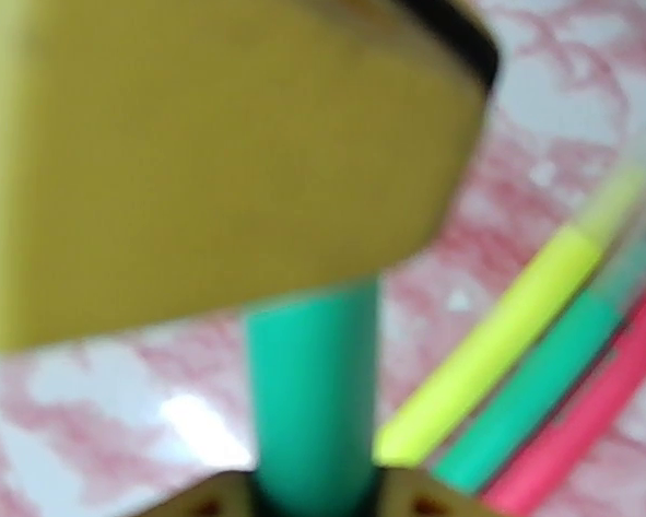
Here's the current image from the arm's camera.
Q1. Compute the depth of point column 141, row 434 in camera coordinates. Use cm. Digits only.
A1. 25.4

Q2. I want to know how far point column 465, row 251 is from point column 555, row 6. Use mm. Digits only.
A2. 83

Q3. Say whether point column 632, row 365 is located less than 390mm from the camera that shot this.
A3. Yep.

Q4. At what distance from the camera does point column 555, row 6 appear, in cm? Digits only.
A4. 21.2

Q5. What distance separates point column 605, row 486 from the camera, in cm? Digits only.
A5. 19.1

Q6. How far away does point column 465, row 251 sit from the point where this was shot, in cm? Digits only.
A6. 21.6

